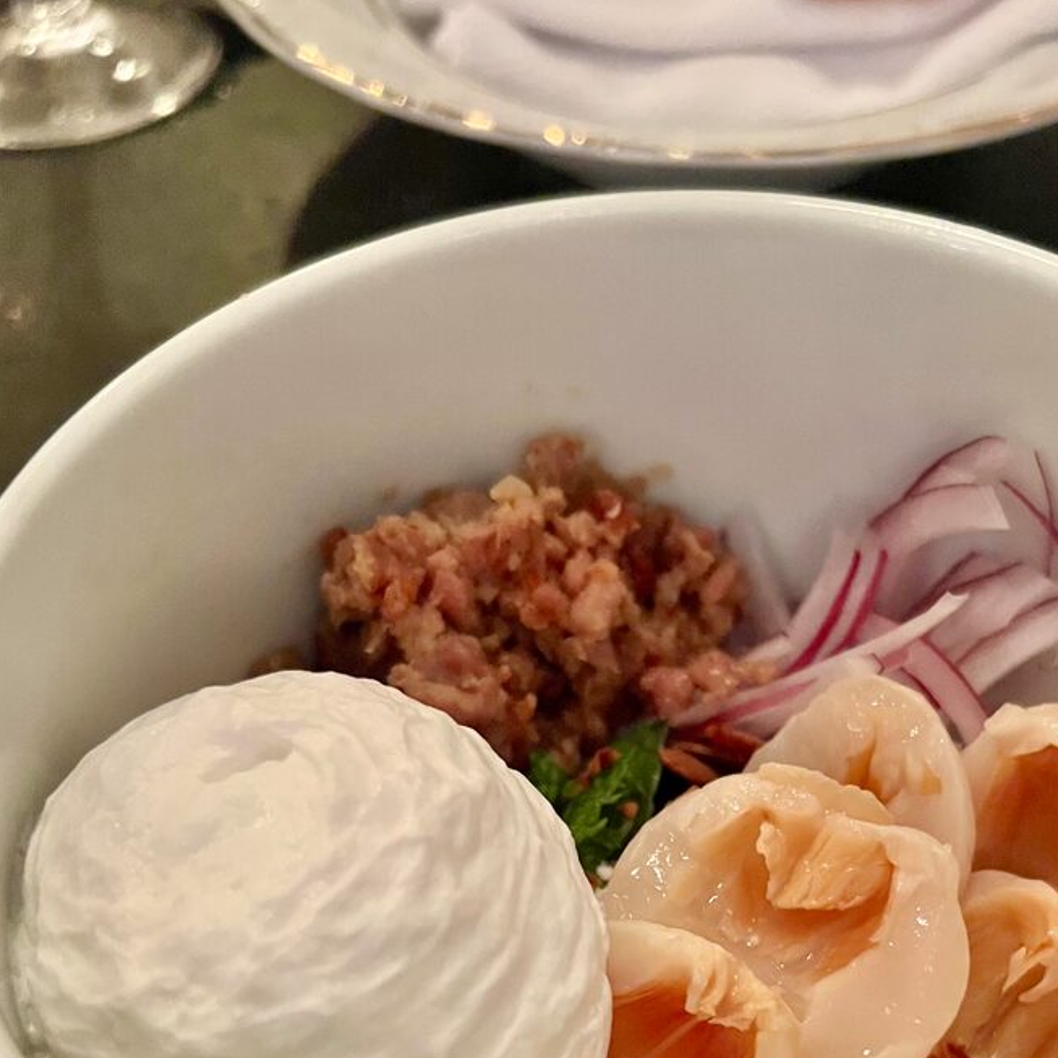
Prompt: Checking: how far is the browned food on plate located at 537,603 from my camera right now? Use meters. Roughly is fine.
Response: roughly 0.29 meters

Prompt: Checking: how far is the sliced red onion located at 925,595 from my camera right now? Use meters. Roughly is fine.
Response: roughly 0.30 meters

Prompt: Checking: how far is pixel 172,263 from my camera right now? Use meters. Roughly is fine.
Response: roughly 0.37 meters

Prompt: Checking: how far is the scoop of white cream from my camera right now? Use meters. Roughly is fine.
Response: roughly 0.23 meters

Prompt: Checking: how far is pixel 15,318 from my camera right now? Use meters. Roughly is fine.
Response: roughly 0.36 meters

